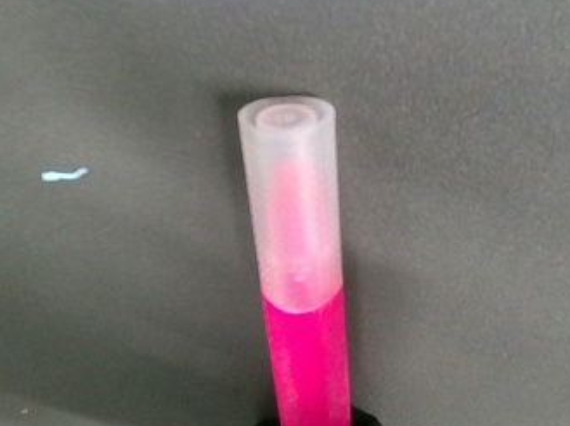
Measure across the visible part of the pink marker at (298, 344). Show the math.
Physical size ≈ 1.4 cm
Opposite edges: (271, 346), (345, 342)
Apparent size = √((345 − 271)² + (346 − 342)²) = 74 px
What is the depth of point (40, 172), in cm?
11.9
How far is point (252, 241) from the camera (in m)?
0.127
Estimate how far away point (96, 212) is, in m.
0.124
